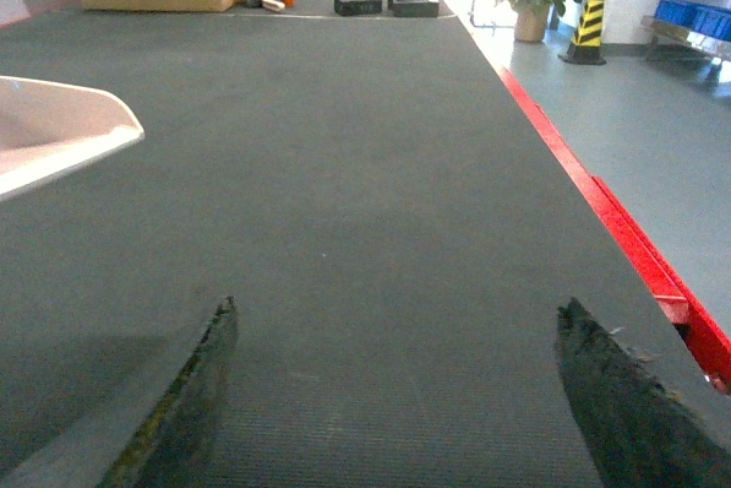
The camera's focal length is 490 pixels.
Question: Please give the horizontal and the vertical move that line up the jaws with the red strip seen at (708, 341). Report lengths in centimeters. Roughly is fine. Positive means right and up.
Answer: [27, -22]

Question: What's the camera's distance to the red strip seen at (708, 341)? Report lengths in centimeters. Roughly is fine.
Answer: 38

